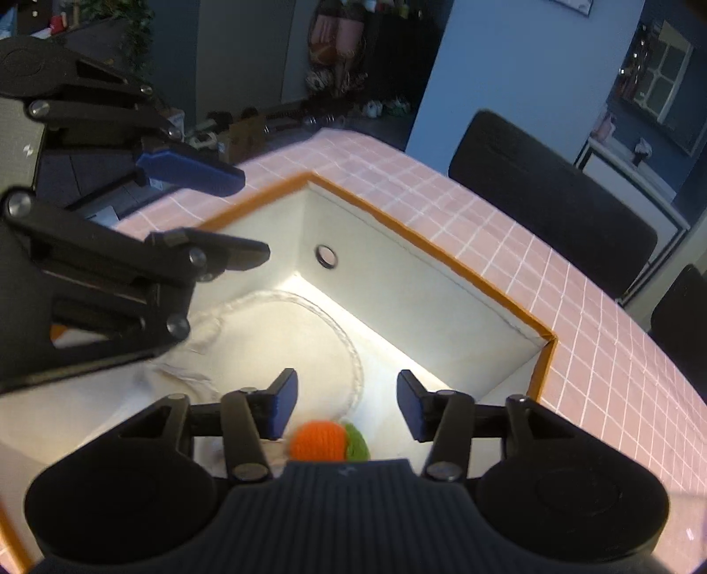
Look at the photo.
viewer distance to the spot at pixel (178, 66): 1.35 m.
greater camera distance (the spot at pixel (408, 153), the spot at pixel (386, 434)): The spot at pixel (408, 153).
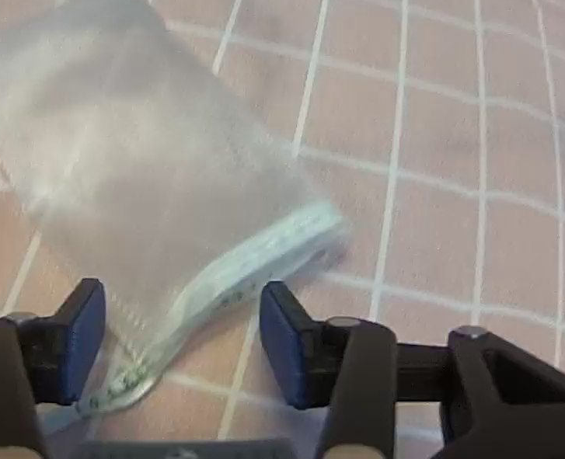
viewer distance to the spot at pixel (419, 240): 0.22 m.
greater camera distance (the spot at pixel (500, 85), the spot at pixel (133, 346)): The spot at pixel (500, 85).
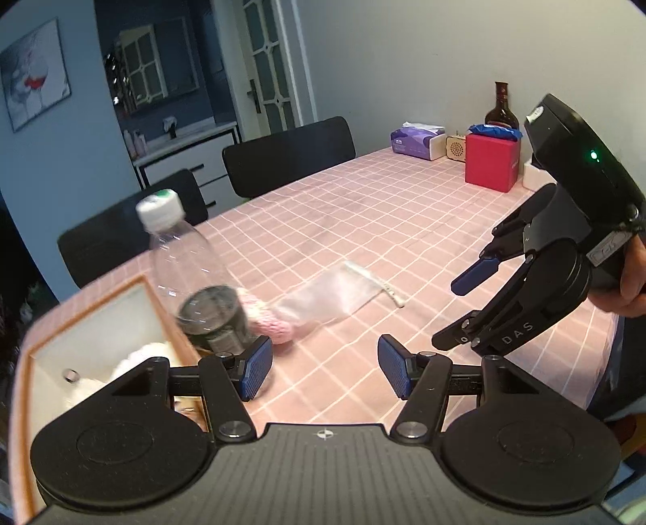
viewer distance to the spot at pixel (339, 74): 1.02 m.
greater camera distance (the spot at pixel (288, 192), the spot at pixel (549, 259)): The spot at pixel (288, 192).
